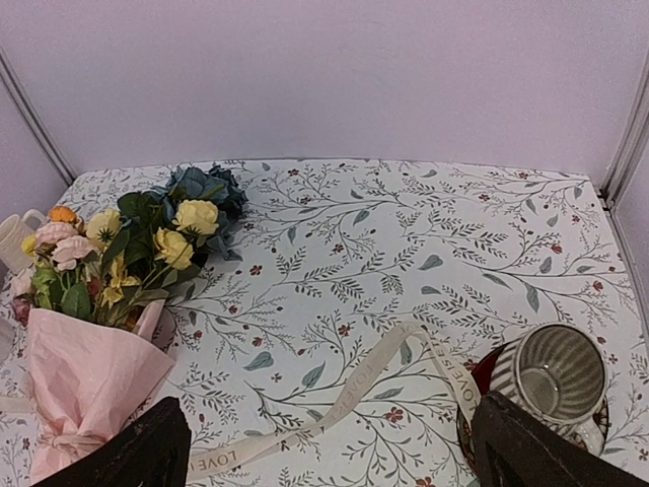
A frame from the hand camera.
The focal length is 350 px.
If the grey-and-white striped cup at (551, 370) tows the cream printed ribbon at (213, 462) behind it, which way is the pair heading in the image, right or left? right
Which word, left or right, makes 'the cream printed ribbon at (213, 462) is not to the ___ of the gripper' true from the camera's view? right
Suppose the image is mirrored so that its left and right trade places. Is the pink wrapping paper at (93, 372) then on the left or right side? right
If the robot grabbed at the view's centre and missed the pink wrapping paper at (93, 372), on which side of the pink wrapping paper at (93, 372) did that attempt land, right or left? right
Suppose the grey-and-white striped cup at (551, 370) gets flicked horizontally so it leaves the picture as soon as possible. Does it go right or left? right
